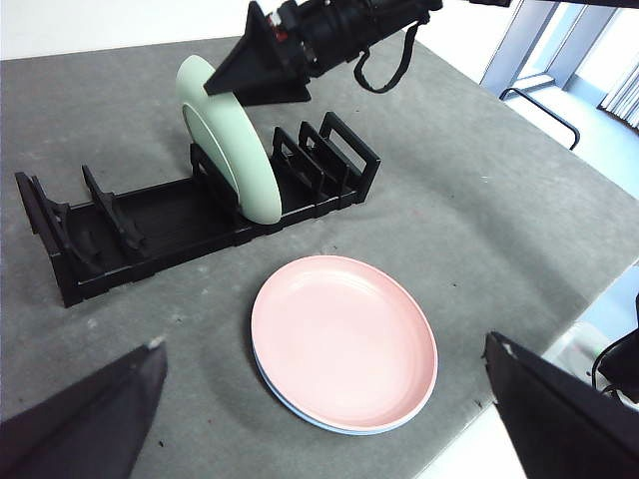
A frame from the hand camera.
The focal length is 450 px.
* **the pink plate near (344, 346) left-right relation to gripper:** right
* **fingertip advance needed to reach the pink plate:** 12.2 inches
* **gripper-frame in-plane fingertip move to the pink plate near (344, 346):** right by 0.7 inches, down by 8.1 inches
